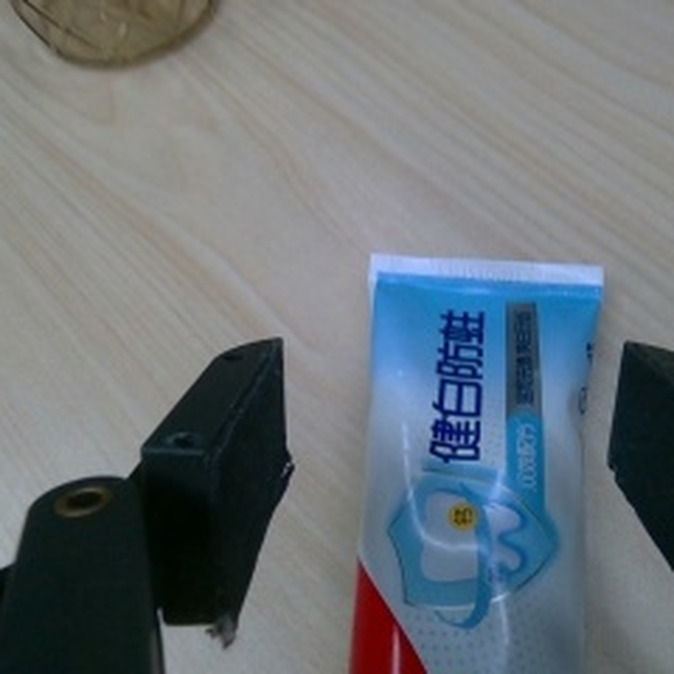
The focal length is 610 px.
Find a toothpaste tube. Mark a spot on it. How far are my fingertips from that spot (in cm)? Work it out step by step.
Where the fingertips would meet: at (437, 372), depth ~ 11.2 cm
Toothpaste tube: at (487, 428), depth ~ 13.2 cm
Forward = object depth - fingertip depth = 13.2 - 11.2 = 2.0 cm
Right of the fingertips ~ 1.2 cm
Down from the fingertips ~ 1.3 cm
Total distance = sqrt(forward**2 + right**2 + down**2) = sqrt(2.0**2 + 1.2**2 + 1.3**2) = 2.7 cm
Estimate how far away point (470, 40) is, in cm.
20.7
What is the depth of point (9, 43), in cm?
22.4
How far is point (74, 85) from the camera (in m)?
0.21
